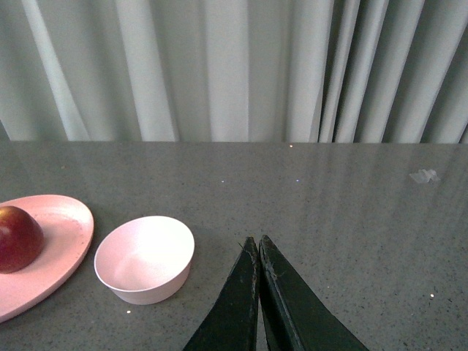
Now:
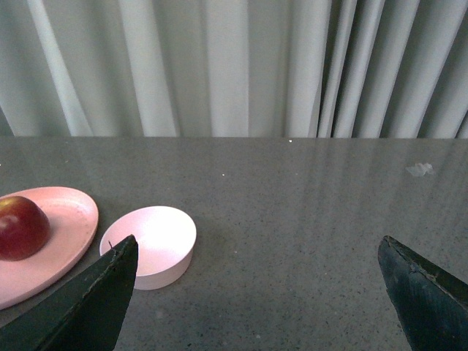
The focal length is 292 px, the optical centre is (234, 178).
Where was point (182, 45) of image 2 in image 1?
[181, 49]
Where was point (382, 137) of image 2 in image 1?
[384, 142]
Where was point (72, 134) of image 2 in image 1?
[69, 139]
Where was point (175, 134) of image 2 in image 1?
[173, 138]
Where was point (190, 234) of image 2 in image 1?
[187, 246]
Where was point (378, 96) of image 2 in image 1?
[380, 101]
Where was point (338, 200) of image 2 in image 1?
[340, 208]
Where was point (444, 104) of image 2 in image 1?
[447, 109]
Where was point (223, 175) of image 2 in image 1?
[222, 181]
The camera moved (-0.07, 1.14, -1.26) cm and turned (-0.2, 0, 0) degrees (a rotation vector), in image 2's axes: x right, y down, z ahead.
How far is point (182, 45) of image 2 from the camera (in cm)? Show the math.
Same point in image 1: (181, 49)
Lens distortion: small
With the camera's turn undone = (181, 49) rotated by (0.2, 0, 0) degrees = (181, 48)
Parallax in y = 48 - 45 = 3 px, too small to triangulate
Estimated depth ≈ 62.8 cm
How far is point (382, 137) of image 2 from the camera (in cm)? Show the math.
Same point in image 1: (384, 142)
Lens distortion: small
With the camera's turn undone = (384, 142) rotated by (0.2, 0, 0) degrees = (384, 141)
Parallax in y = 141 - 137 = 4 px, too small to triangulate
Estimated depth ≈ 72.7 cm
